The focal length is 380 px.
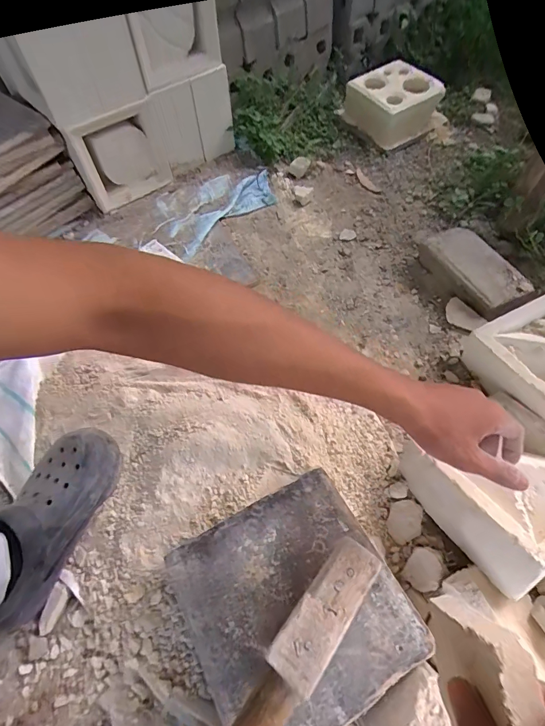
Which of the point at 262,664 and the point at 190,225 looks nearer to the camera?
the point at 262,664

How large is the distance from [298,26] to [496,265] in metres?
0.94

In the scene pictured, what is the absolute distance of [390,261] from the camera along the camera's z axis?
0.84m

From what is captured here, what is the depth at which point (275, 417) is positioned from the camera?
1.903 ft

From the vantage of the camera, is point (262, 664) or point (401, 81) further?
point (401, 81)

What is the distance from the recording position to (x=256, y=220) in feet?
3.07

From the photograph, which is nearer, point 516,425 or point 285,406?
point 516,425

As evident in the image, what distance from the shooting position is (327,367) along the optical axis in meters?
0.28

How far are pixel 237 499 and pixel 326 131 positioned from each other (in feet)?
3.55

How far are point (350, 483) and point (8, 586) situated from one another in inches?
18.08

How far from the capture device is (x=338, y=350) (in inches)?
10.98

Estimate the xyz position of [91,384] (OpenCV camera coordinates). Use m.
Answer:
(-0.310, 0.037, 0.655)

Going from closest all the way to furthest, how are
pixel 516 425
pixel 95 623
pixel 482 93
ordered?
1. pixel 516 425
2. pixel 95 623
3. pixel 482 93

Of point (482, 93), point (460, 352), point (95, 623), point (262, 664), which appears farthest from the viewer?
point (482, 93)

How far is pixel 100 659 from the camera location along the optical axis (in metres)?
0.49

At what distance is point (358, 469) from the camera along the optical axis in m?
0.57

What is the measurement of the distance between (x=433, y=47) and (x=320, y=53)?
0.37 m

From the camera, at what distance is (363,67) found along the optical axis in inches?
48.90

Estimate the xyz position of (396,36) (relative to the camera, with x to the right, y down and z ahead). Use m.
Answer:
(0.394, -1.042, 1.219)

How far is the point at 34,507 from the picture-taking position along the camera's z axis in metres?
0.50

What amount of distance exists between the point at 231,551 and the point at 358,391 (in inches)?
12.24

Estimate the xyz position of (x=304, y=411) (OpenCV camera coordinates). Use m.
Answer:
(0.050, 0.076, 0.598)

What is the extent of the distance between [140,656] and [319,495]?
0.965ft
